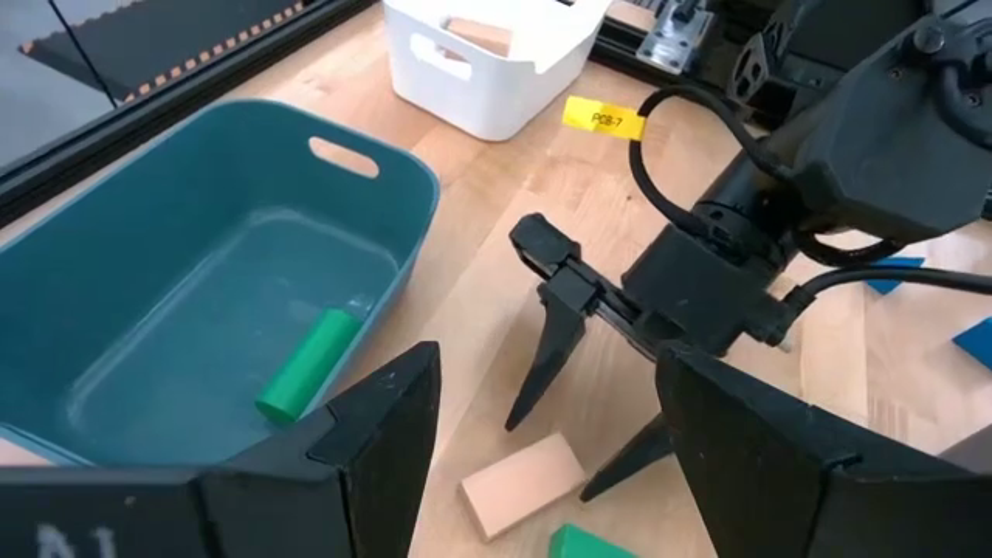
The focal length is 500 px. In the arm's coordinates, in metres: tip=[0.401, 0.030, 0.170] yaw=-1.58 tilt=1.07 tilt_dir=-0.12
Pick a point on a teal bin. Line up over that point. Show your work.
Teal bin: at (185, 295)
Spot straight below the gripper: (452, 554)
Offset right in the image ≈ -0.164 m
Offset up in the image ≈ 0.126 m
Image right, in the arm's axes = (cos(yaw), sin(yaw)) = (cos(-1.58), sin(-1.58)) = (-0.009, -1.000)
Image up, in the arm's axes = (-sin(yaw), cos(yaw)) = (1.000, -0.009)
Move = offset right · image right + offset up · image up = -0.164 · (-0.009, -1.000) + 0.126 · (1.000, -0.009) = (0.127, 0.163) m
Goal = tip + move = (0.401, 0.030) + (0.127, 0.163) = (0.528, 0.193) m
Distance to move = √(0.127² + 0.163²) = 0.207 m
Already lined up (within 0.02 m)? 0.207 ≥ 0.02, so no
